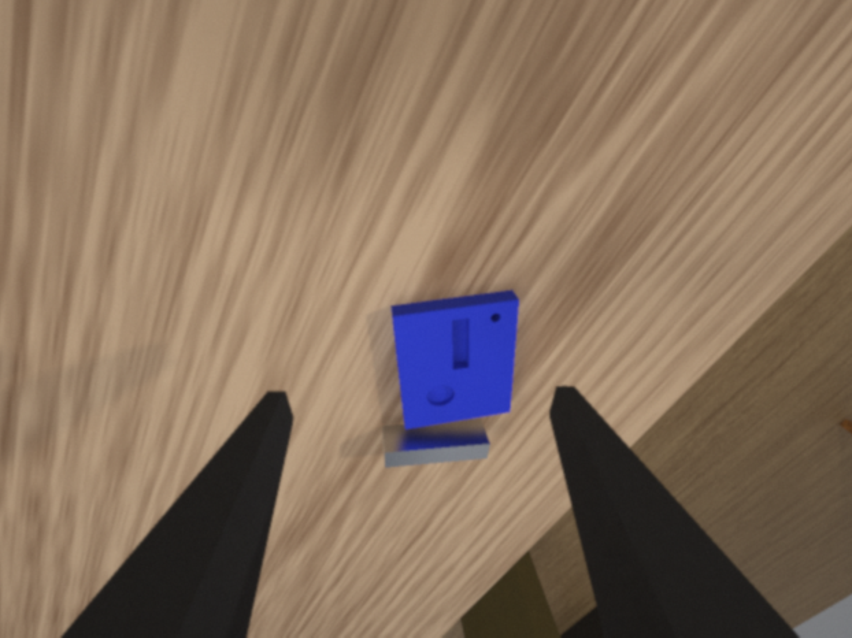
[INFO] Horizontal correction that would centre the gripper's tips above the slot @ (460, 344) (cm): 6.7
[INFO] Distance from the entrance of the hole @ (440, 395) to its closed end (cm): 0.4
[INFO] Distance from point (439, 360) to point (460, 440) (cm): 6.6
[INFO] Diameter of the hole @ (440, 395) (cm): 1.8
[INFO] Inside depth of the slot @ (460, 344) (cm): 0.7
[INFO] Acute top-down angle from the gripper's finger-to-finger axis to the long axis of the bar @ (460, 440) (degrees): 4
